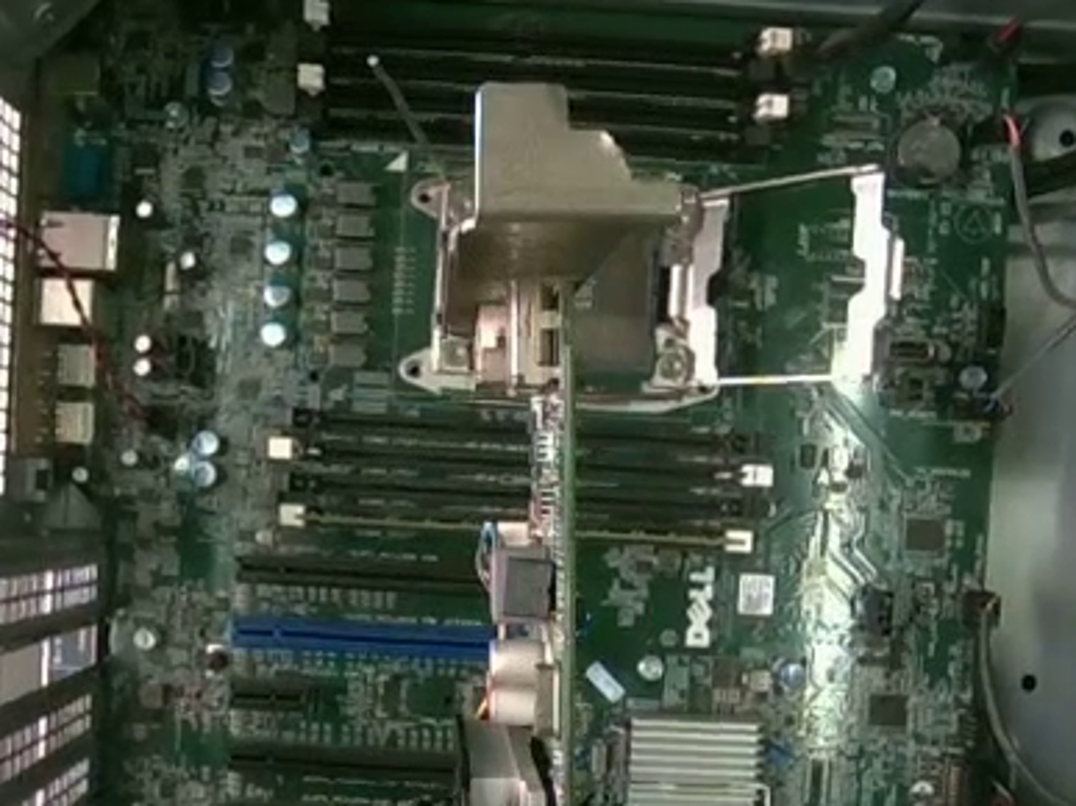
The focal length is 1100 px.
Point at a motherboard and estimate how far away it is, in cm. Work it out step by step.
Position in the image: (307, 498)
Opposite edges: (77, 473), (989, 483)
Apparent size = sqrt((989 - 77)^2 + (483 - 473)^2) = 912 px
Physical size: about 29.6 cm
Distance from the camera = focal length * physical size / apparent size = 1100 * 29.6 / 912 = 35.7 cm
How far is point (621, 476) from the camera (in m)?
0.352
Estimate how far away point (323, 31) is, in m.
0.338
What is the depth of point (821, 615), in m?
0.355
